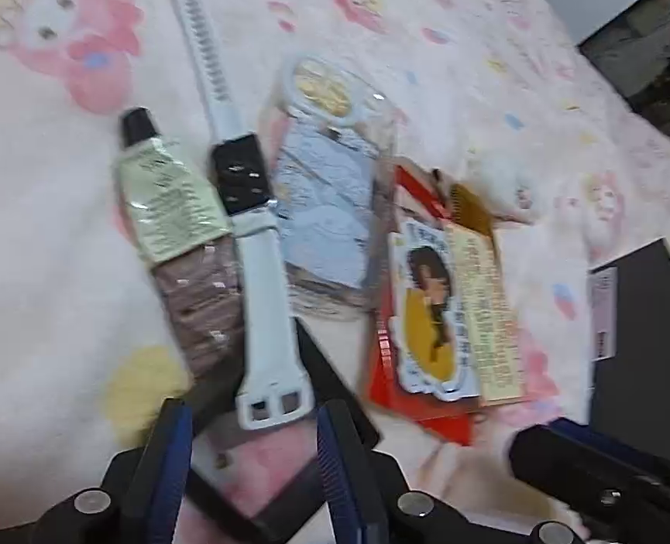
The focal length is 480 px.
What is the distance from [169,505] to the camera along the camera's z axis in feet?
0.254

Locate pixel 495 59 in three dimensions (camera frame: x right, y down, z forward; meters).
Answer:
(0.186, -0.234, 0.475)

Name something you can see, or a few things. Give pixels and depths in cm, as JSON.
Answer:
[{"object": "white watch", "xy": [247, 222], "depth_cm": 18.6}]

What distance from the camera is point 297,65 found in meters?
0.251

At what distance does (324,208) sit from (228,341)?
8.0 centimetres

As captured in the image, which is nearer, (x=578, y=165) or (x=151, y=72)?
(x=151, y=72)

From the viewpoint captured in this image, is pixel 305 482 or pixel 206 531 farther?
pixel 305 482

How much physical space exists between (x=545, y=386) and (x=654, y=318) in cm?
13.5

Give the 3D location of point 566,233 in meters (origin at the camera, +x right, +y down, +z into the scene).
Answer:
(0.206, -0.035, 0.386)

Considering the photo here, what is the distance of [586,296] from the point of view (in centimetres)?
34.9

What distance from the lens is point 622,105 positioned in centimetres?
108.9

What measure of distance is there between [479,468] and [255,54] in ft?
0.806

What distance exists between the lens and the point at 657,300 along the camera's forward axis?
31.7 cm

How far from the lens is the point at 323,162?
23.0cm

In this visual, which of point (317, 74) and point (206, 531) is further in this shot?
point (317, 74)

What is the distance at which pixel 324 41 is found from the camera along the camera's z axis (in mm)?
288

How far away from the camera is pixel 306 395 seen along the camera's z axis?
0.158 meters

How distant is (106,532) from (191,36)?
22.0 centimetres
